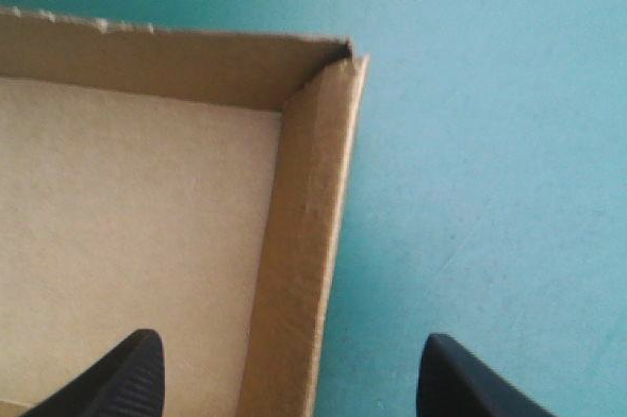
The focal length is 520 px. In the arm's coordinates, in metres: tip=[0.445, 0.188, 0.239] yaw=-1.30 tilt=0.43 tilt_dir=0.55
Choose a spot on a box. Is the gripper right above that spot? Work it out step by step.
Box: pixel (145, 176)
Spot straight below the gripper: (322, 309)
Offset right in the image ≈ -0.092 m
Offset up in the image ≈ 0.067 m
Image right, in the arm's axes = (cos(yaw), sin(yaw)) = (cos(-1.30), sin(-1.30)) = (0.267, -0.964)
Image up, in the arm's axes = (-sin(yaw), cos(yaw)) = (0.964, 0.267)
Move = offset right × image right + offset up × image up = -0.092 × (0.267, -0.964) + 0.067 × (0.964, 0.267) = (0.040, 0.107) m
Goal = tip + move = (0.445, 0.188) + (0.040, 0.107) = (0.485, 0.295) m
Distance to move = √(0.040² + 0.107²) = 0.114 m
Lined up (within 0.02 m)? 0.114 ≥ 0.02, so no
